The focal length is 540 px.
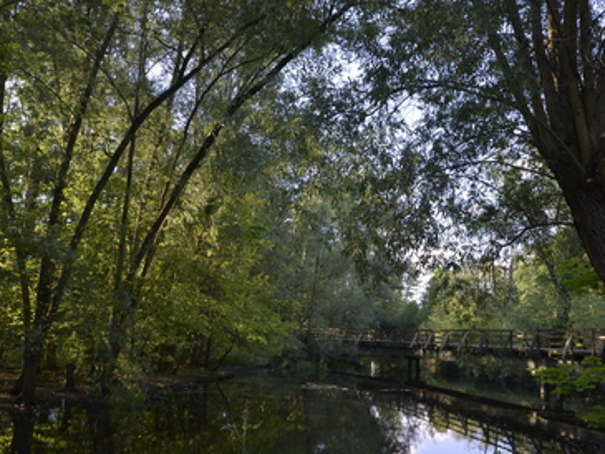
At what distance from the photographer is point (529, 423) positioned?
15557 mm

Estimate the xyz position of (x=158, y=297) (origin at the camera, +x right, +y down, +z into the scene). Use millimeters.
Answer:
(-4679, 2345, 18110)

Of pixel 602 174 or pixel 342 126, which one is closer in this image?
pixel 602 174

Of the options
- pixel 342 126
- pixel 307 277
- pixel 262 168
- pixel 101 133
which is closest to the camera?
pixel 342 126

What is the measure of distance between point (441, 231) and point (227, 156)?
638 cm

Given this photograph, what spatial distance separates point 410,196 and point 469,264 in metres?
1.59

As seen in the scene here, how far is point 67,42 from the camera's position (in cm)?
1239

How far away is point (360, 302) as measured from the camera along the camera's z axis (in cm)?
3694

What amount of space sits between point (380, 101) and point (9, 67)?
988 cm

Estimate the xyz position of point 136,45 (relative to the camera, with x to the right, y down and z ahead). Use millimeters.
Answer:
(-4424, -4864, 15431)

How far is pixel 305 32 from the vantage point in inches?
338

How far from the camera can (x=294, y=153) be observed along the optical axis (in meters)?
9.10

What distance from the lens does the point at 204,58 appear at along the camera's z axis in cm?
1491

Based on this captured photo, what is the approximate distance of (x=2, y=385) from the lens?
16.9 meters

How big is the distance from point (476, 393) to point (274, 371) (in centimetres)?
1196

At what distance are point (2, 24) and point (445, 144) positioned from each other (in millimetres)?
9137

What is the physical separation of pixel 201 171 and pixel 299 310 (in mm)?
17464

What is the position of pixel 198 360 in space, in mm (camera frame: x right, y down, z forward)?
(-5310, 6909, 28052)

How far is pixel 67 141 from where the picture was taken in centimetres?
1445

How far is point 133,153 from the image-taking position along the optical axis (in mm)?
16512

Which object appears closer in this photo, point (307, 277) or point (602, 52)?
point (602, 52)

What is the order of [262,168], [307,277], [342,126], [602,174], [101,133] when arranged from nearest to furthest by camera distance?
[602,174], [342,126], [262,168], [101,133], [307,277]

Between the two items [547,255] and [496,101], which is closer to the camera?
[496,101]
